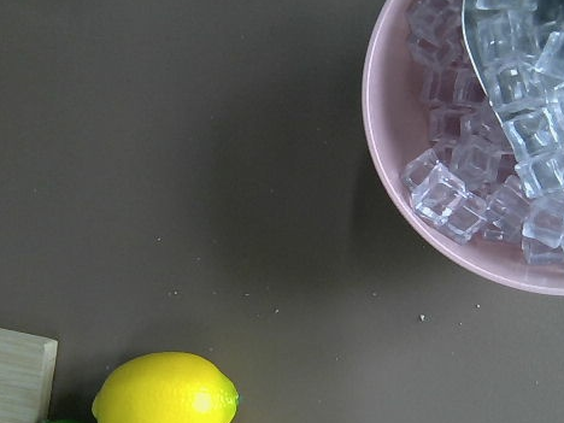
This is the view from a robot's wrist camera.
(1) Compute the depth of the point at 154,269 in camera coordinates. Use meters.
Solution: 0.402
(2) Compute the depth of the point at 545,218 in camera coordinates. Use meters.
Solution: 0.288
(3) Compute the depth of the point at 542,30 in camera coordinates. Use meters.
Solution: 0.281
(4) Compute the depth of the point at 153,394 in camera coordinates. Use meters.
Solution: 0.338
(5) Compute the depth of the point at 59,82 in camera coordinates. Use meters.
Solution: 0.417
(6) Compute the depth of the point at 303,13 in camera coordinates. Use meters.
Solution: 0.388
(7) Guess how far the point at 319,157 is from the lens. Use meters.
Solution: 0.384
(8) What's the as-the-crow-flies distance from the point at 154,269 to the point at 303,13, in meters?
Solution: 0.207
